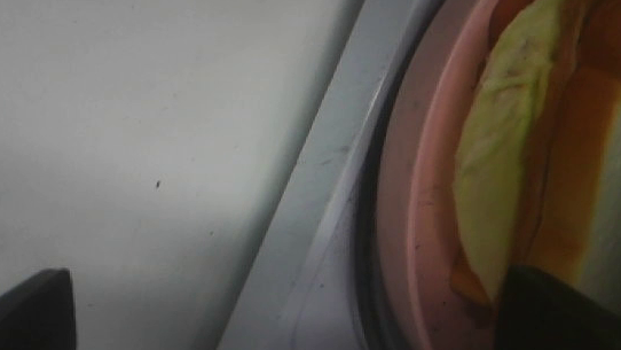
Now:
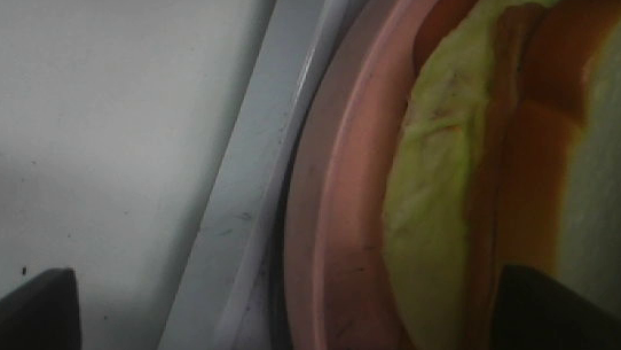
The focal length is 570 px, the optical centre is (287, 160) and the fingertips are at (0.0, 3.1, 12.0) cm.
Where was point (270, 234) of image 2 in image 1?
[361, 166]
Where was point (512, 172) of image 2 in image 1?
[567, 125]
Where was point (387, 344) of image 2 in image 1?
[444, 268]
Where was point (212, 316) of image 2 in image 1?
[311, 227]
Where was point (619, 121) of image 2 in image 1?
out of view
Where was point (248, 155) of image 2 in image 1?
[346, 100]
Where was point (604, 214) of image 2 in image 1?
out of view
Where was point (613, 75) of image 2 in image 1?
out of view
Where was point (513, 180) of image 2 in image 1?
[567, 131]
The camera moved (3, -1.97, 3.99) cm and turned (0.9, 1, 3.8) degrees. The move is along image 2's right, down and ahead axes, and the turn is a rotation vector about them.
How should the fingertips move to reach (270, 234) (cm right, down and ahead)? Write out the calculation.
In image 1: (361, 166)
Lens distortion: small
With the camera's turn undone = (361, 166) rotated by (-0.9, -1, -3.8) degrees = (351, 170)
Shift in x = 351 - 270 = 81 px
Pixels from centre = 351 - 287 = 64 px
Depth = (focal length × move right - pixels from centre × move ahead) / shift = (570 × 3 - 64 × 3.99) / 81 = (1710 - 255.36) / 81 = 1454.64 / 81 = 18.0 cm
Right of the camera = (x - centre x) × depth / focal length = (270 - 287) × 18.0 / 570 = -0.5 cm
Down from the camera = (y - centre y) × depth / focal length = (234 - 160) × 18.0 / 570 = 2.3 cm
From the fingertips = (right, down, depth) - fingertips = (-0.5, 2.3, 18.0) - (0.0, 3.1, 12.0) = (-0.5, -0.8, 6.0) cm
Between the fingers? no
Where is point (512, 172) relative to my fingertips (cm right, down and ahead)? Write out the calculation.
In image 1: (567, 125)
Lens distortion: small
With the camera's turn undone = (567, 125) rotated by (-0.9, -1, -3.8) degrees = (552, 116)
Shift in y = 116 - 172 = -56 px
Pixels from centre = 116 - 160 = -44 px
Depth = (focal length × move down - pixels from centre × move ahead) / shift = (570 × (-1.97) - (-44) × 3.99) / (-56) = (-1122.9 - (-175.56)) / (-56) = -947.34 / (-56) = 16.9 cm
Right of the camera = (x - centre x) × depth / focal length = (512 - 287) × 16.9 / 570 = 6.7 cm
Down from the camera = (y - centre y) × depth / focal length = (172 - 160) × 16.9 / 570 = 0.4 cm
From the fingertips = (right, down, depth) - fingertips = (6.7, 0.4, 16.9) - (0.0, 3.1, 12.0) = (6.7, -2.7, 4.9) cm
Between the fingers? no
